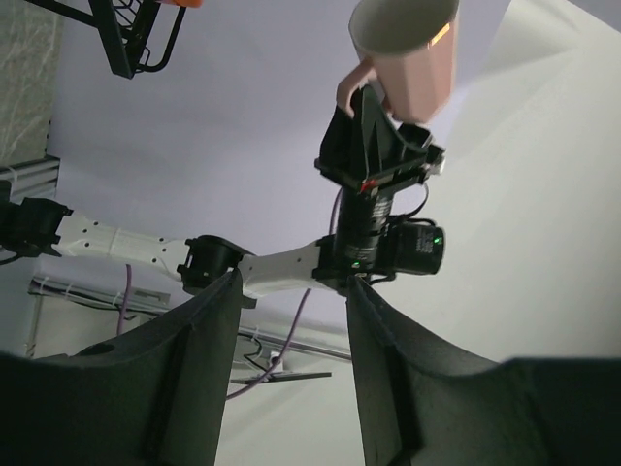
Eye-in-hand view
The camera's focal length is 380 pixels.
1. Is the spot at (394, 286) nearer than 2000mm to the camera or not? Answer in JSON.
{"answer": true}
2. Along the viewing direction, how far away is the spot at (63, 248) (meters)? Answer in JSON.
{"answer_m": 0.567}
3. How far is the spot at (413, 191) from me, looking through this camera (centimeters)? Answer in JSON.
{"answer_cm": 106.2}
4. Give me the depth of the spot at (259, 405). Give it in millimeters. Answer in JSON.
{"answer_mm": 1218}
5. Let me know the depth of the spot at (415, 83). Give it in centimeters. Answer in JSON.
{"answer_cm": 32.4}
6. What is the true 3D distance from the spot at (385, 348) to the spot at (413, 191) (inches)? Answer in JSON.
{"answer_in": 40.7}
